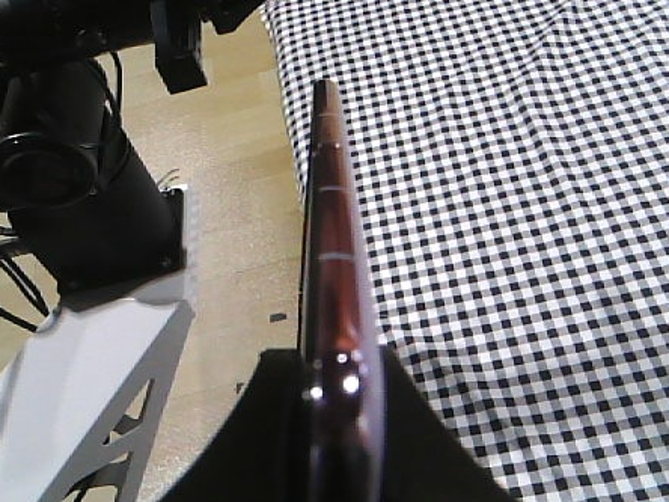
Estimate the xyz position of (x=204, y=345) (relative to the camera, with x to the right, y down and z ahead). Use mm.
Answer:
(-249, 182, 1435)

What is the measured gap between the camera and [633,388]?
0.706 metres

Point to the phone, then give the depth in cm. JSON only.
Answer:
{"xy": [330, 226], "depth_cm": 12.5}

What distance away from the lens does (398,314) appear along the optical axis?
2.622 feet

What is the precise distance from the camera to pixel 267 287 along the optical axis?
1.489 metres

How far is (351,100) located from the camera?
3.365 ft

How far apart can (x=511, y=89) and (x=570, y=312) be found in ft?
1.114

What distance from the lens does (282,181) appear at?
1660 millimetres

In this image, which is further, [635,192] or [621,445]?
[635,192]

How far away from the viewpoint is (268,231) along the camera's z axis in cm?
157.8

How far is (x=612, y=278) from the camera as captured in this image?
0.780m

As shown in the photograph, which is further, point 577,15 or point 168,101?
point 168,101

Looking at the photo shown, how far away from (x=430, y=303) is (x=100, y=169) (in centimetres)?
43.0

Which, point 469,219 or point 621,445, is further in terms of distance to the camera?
point 469,219

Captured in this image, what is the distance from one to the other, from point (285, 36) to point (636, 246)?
2.065 ft

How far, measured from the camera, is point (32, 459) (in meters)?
0.476

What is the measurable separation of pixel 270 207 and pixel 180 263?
107.4 cm

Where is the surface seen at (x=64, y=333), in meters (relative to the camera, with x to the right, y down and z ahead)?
(-0.192, 0.059, 0.533)
